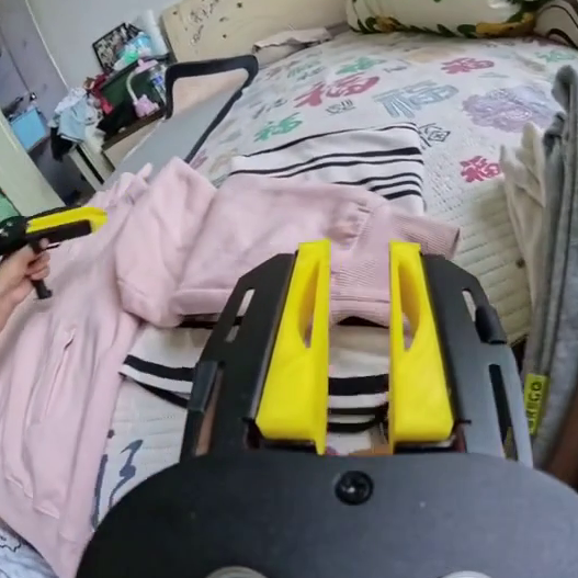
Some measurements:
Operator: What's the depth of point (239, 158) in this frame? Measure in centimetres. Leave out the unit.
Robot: 51.1
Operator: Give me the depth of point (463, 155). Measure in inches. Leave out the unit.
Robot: 13.0
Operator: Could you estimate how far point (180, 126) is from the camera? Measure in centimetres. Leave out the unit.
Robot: 115.5
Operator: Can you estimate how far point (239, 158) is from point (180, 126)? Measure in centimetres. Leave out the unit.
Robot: 86.4
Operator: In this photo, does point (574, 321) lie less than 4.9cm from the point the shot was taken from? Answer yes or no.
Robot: no
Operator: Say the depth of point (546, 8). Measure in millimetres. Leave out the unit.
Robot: 427
